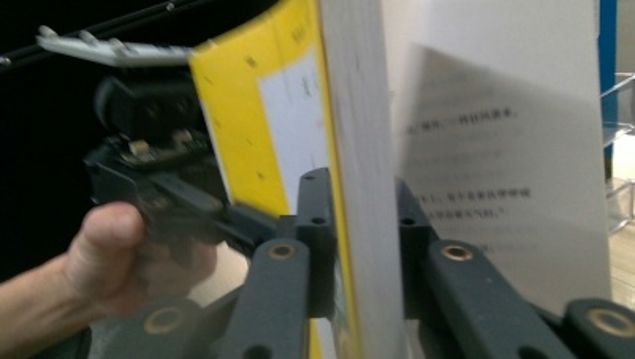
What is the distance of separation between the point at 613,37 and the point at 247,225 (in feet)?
1.071

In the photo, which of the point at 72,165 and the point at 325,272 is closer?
the point at 325,272

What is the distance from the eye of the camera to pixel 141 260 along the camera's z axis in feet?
0.656

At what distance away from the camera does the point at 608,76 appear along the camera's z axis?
28.5 cm

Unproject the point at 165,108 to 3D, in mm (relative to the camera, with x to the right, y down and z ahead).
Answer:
(-88, -41, 199)

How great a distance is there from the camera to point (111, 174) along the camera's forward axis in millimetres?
174

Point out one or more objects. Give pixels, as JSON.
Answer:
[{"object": "yellow cover", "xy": [254, 120]}]

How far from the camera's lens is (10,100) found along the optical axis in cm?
98.1

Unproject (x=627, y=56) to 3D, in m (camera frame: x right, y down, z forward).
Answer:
(1.045, -0.416, 1.148)

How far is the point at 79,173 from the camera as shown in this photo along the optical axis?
3.650 ft

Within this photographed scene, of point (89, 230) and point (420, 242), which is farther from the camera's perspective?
point (89, 230)

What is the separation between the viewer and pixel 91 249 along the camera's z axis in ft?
0.553

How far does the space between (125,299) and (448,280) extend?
20.3cm

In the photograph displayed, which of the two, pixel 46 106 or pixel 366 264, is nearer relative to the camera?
pixel 366 264

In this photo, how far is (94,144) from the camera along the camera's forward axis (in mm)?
1104

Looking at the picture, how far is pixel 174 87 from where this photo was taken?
203mm

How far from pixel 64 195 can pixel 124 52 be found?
3.853 feet

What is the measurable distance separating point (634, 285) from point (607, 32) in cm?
20.4
